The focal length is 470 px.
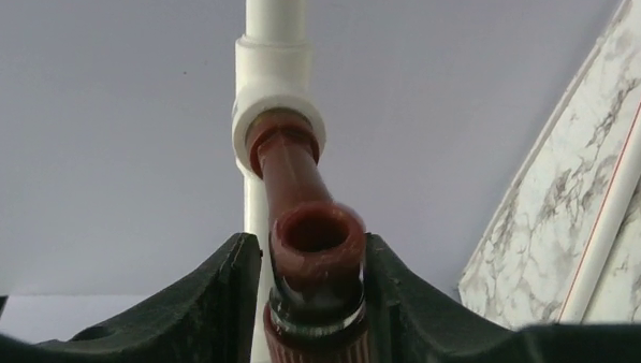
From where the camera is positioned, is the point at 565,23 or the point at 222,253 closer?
the point at 222,253

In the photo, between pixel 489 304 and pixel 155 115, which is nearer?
pixel 155 115

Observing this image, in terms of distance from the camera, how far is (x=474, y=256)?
0.889m

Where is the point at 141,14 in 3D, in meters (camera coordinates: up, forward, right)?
(0.177, 0.495, -0.190)

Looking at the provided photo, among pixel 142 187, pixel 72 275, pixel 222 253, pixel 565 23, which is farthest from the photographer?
pixel 72 275

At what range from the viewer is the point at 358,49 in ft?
1.810

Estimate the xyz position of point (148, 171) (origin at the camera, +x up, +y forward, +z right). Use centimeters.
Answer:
(1.5, 67.7, -24.9)

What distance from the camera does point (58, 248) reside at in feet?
2.648

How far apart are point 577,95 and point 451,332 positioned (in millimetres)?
611

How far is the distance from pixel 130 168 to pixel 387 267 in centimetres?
63.0

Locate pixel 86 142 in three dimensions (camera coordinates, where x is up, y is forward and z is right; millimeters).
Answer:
(52, 625, -313)

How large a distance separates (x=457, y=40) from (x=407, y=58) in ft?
0.202

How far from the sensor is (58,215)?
28.99 inches

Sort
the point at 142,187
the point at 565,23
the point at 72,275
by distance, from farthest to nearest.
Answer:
the point at 72,275 → the point at 142,187 → the point at 565,23

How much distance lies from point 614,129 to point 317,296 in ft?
1.718

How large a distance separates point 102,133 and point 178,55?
170 millimetres

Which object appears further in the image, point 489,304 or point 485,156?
point 489,304

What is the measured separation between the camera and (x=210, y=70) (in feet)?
1.817

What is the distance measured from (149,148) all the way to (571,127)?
0.563 meters

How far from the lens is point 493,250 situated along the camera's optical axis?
0.808 metres

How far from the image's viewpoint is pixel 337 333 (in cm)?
12.9

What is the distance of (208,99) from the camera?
587 mm

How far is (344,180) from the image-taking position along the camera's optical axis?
728 millimetres
